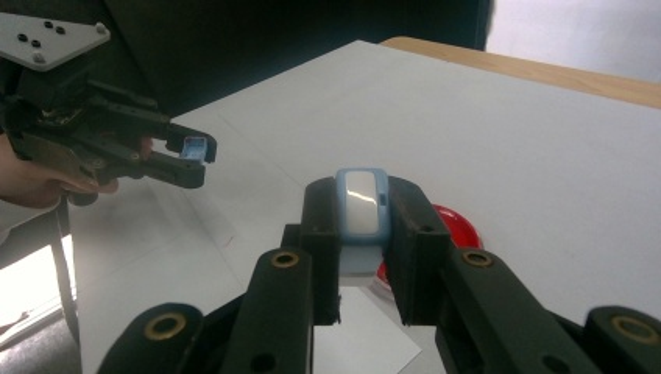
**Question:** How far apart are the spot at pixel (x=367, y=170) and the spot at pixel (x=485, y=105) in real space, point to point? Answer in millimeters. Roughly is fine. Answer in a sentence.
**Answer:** As the crow flies, the spot at pixel (x=367, y=170) to the spot at pixel (x=485, y=105) is 330 mm.

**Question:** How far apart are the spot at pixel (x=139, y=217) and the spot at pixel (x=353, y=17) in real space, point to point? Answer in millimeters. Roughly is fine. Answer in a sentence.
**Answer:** As the crow flies, the spot at pixel (x=139, y=217) to the spot at pixel (x=353, y=17) is 1156 mm.

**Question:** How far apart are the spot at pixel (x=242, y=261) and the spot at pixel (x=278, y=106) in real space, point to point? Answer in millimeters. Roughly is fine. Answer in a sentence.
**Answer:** As the crow flies, the spot at pixel (x=242, y=261) to the spot at pixel (x=278, y=106) is 255 mm.

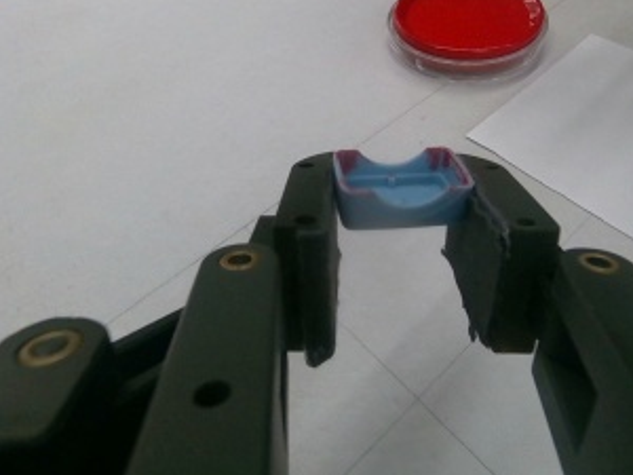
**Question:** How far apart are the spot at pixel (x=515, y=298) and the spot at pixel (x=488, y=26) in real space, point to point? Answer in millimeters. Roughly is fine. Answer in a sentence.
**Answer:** As the crow flies, the spot at pixel (x=515, y=298) to the spot at pixel (x=488, y=26) is 198 mm.

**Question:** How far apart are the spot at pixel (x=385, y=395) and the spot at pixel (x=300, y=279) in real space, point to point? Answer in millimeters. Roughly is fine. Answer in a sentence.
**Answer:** As the crow flies, the spot at pixel (x=385, y=395) to the spot at pixel (x=300, y=279) is 81 mm.

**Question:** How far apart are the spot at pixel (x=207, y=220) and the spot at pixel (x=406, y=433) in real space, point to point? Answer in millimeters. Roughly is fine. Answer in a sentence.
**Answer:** As the crow flies, the spot at pixel (x=207, y=220) to the spot at pixel (x=406, y=433) is 110 mm.

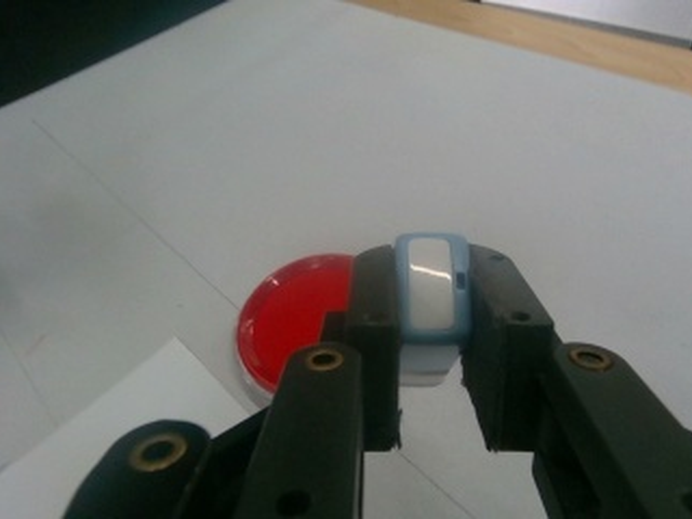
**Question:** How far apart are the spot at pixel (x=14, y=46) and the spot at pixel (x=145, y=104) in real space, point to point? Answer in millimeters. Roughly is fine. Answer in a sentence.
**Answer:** As the crow flies, the spot at pixel (x=14, y=46) to the spot at pixel (x=145, y=104) is 792 mm.

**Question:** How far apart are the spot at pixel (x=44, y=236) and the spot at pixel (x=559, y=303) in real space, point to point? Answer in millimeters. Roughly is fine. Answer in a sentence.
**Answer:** As the crow flies, the spot at pixel (x=44, y=236) to the spot at pixel (x=559, y=303) is 308 mm.

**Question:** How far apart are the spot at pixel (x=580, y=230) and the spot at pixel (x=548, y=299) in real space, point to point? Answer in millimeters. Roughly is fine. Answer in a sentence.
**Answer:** As the crow flies, the spot at pixel (x=580, y=230) to the spot at pixel (x=548, y=299) is 50 mm.

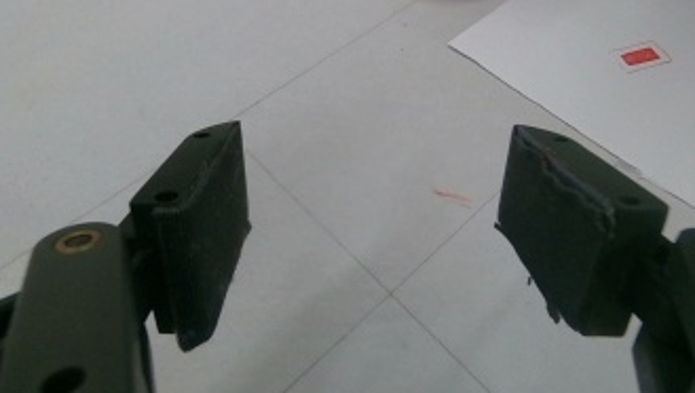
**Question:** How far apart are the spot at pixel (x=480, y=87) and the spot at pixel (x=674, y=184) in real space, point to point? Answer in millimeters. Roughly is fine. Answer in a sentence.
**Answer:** As the crow flies, the spot at pixel (x=480, y=87) to the spot at pixel (x=674, y=184) is 77 mm.

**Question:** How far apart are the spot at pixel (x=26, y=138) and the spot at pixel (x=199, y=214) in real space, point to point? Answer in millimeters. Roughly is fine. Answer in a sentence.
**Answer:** As the crow flies, the spot at pixel (x=26, y=138) to the spot at pixel (x=199, y=214) is 141 mm.

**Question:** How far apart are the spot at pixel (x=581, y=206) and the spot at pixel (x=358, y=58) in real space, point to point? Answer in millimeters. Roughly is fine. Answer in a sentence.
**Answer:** As the crow flies, the spot at pixel (x=581, y=206) to the spot at pixel (x=358, y=58) is 137 mm.

